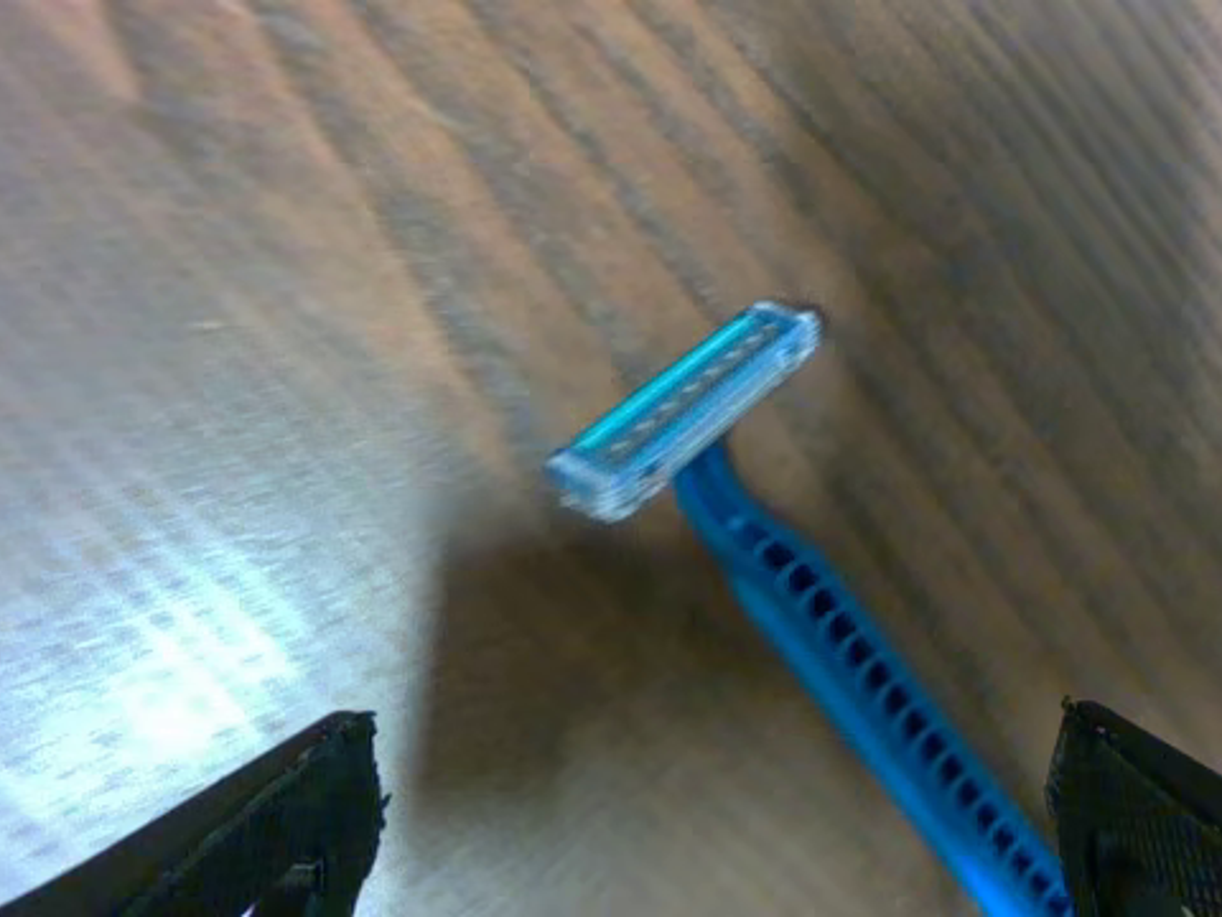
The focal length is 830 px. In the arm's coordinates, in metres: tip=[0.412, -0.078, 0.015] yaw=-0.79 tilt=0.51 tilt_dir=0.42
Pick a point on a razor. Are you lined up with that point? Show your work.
Razor: at (754, 551)
Going straight down, the gripper lands at: (659, 696)
Offset right in the picture ~ 0.013 m
Offset up in the picture ~ 0.021 m
Picture right, in the arm's axes = (cos(yaw), sin(yaw)) = (cos(-0.79), sin(-0.79)) = (0.704, -0.710)
Picture up, in the arm's axes = (-sin(yaw), cos(yaw)) = (0.710, 0.704)
Move = offset right * picture right + offset up * picture up = 0.013 * (0.704, -0.710) + 0.021 * (0.710, 0.704) = (0.024, 0.006) m
Target = tip + move = (0.412, -0.078) + (0.024, 0.006) = (0.436, -0.072) m
Length of the move = sqrt(0.024**2 + 0.006**2) = 0.025 m
Lined up (within 0.02 m)? 0.025 >= 0.02, so no
